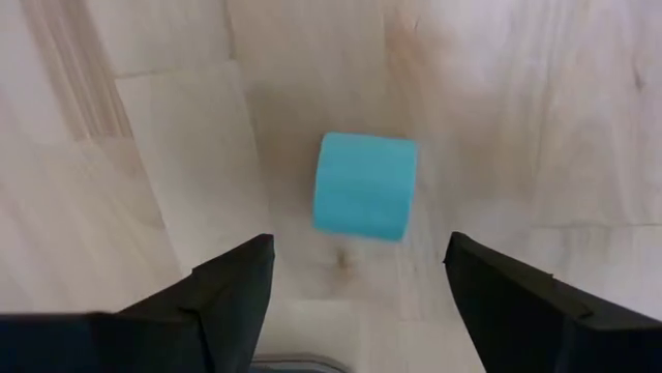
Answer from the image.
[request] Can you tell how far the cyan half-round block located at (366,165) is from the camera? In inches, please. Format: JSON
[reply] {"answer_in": 4}
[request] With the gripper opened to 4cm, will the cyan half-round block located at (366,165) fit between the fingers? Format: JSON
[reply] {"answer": true}
